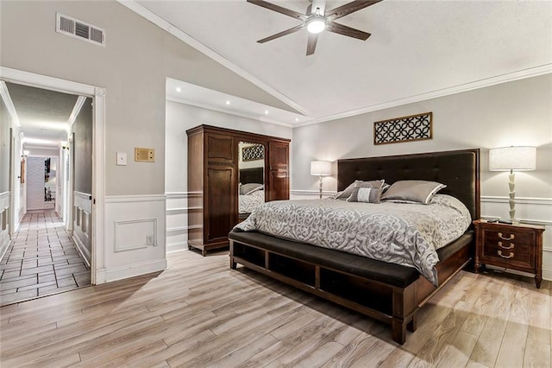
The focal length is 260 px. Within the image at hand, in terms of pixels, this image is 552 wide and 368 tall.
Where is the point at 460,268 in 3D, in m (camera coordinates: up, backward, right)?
(-0.90, -2.82, 1.98)

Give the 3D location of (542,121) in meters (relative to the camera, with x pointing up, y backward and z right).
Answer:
(0.71, -2.98, 3.03)

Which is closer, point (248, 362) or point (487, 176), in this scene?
point (248, 362)

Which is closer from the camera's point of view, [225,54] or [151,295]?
[151,295]

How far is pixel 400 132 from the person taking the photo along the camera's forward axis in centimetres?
416

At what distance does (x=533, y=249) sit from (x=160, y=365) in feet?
11.7

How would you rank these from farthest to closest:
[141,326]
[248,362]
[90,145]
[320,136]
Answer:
[320,136]
[90,145]
[141,326]
[248,362]

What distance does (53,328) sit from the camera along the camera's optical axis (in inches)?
75.6

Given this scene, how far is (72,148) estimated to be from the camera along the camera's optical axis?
17.3 feet

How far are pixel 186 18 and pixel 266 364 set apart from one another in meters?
3.56

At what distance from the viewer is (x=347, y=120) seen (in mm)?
4840

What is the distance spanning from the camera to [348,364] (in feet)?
5.09

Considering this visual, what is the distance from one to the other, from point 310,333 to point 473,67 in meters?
3.49

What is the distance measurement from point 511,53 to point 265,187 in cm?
361

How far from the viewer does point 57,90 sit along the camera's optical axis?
2570 mm

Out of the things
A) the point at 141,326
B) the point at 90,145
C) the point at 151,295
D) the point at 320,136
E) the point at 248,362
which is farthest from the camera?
the point at 320,136

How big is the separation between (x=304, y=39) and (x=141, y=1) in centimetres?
190

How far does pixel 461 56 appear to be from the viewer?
3006 millimetres

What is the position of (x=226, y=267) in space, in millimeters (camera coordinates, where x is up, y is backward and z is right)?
(-1050, -3307, -626)

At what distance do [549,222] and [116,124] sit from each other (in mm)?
4930

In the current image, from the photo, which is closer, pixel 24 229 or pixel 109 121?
pixel 109 121

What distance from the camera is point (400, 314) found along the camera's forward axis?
1.75 meters

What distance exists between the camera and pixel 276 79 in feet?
13.6
